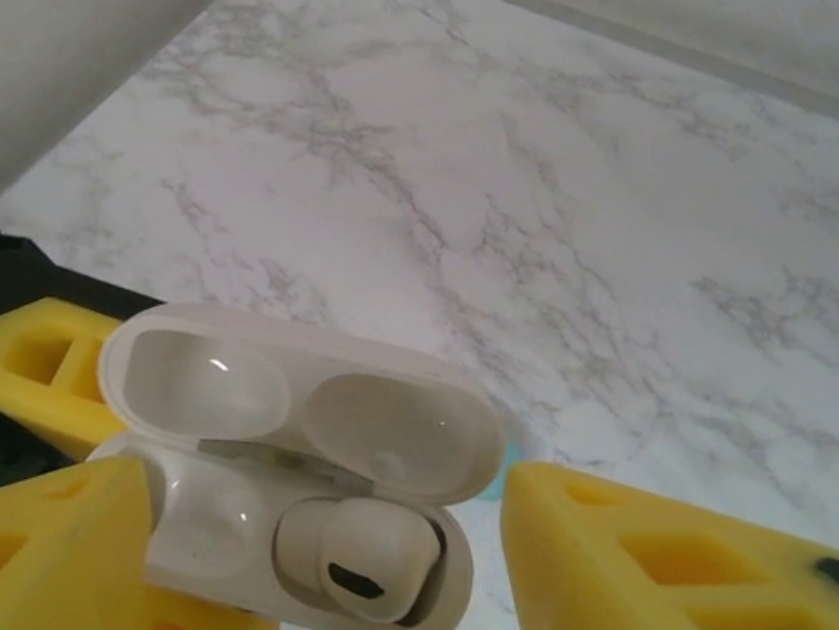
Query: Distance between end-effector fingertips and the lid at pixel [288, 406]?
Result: 0.012 m
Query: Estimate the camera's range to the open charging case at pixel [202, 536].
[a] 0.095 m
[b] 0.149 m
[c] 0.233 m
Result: [a]
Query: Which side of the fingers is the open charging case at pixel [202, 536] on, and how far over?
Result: Left by 0.018 m
